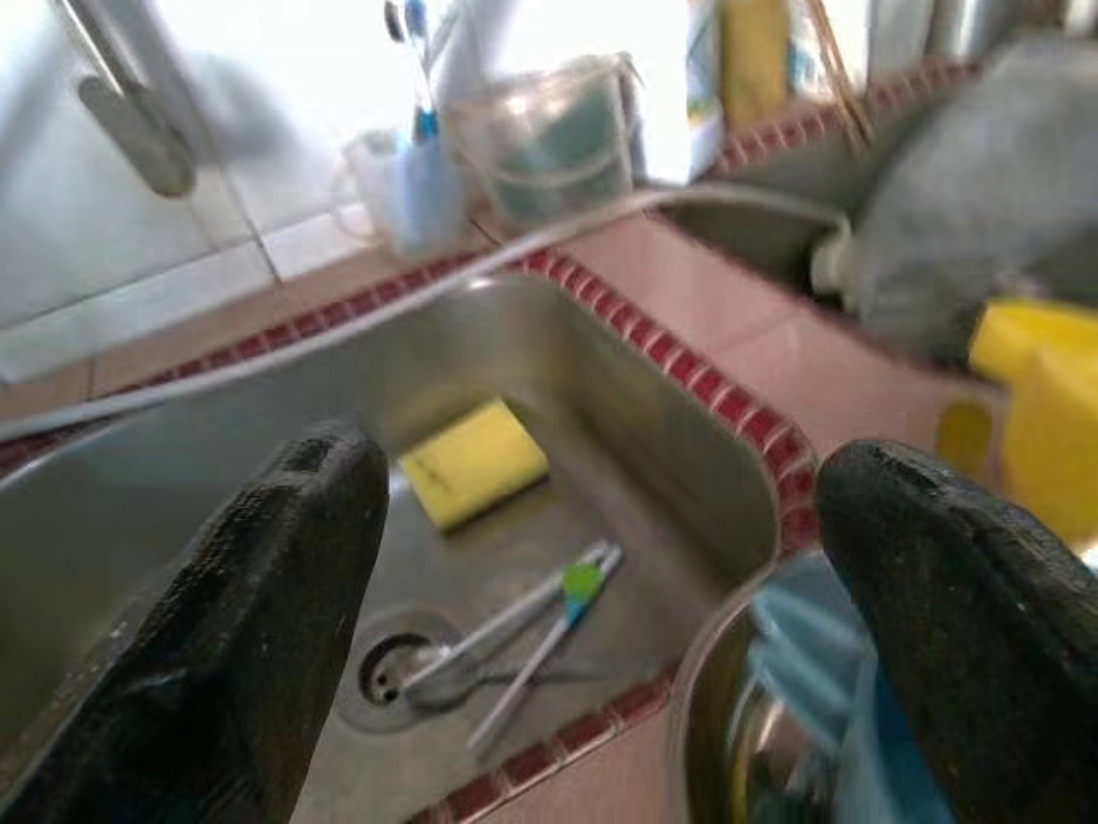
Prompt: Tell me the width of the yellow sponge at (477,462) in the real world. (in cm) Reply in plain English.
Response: I'd say 9.0 cm.

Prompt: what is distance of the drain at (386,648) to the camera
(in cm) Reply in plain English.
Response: I'd estimate 43.4 cm.

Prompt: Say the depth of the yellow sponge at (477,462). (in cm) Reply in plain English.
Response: 49.8 cm or so.

